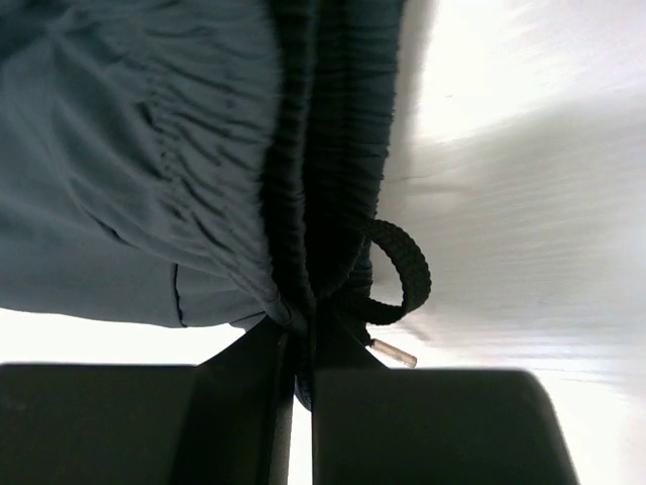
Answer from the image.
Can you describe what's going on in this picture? A dark gripper at the bottom of the view is closed on a piece of dark grey fabric with a gathered, elastic-looking edge. A black cord sticks out from the fabric. Everything is over a pale, slightly shiny surface.
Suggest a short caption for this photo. Gripper pinching dark gathered fabric
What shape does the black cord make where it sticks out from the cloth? A curved loop
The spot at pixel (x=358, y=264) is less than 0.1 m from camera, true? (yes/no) no
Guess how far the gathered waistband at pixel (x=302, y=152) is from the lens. 0.11 m
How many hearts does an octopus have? An octopus has three hearts.
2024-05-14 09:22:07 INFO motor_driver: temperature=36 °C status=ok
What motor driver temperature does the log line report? 36 °C
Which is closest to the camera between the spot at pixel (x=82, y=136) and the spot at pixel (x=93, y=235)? the spot at pixel (x=82, y=136)
